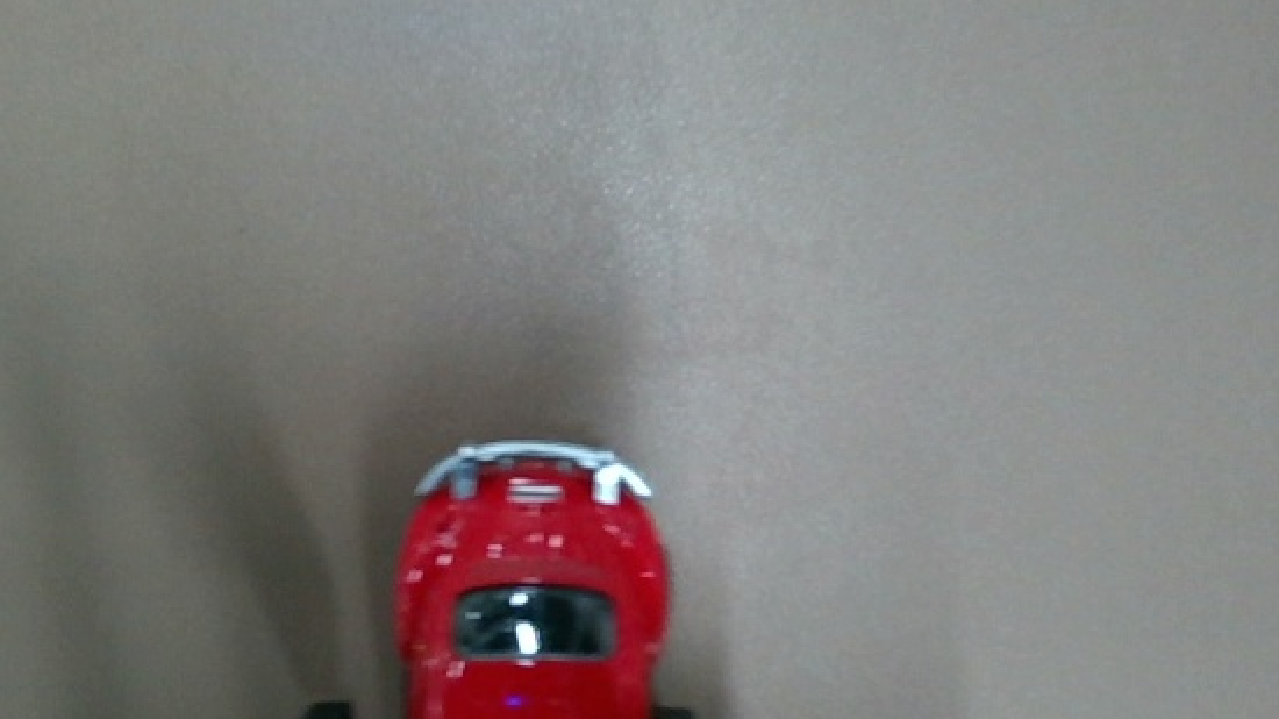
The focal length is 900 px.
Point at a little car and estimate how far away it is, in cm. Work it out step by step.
Pixel: (529, 613)
Opposite edges: (407, 712), (649, 714)
Size in pixels = √((649 − 407)² + (714 − 712)²) = 242 px
Actual size ≈ 3.7 cm
Depth = focal length × actual size / size in pixels = 900 × 3.7 / 242 = 13.8 cm
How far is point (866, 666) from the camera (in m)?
0.171
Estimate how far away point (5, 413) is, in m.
0.156
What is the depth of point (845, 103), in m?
0.159
